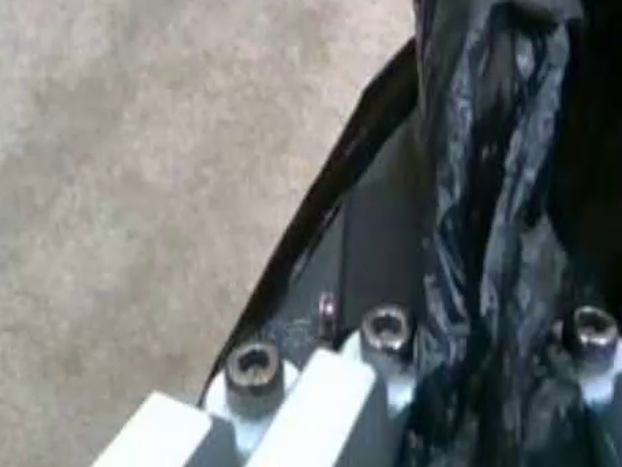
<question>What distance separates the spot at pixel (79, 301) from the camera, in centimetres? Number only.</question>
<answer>45.5</answer>
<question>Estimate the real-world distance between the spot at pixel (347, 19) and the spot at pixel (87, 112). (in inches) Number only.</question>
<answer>9.6</answer>
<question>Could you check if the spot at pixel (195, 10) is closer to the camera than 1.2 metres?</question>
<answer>yes</answer>
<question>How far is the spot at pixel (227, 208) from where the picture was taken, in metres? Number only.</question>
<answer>0.507</answer>
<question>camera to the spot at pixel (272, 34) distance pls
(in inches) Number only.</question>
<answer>23.8</answer>
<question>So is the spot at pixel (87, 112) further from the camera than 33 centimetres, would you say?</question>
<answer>yes</answer>
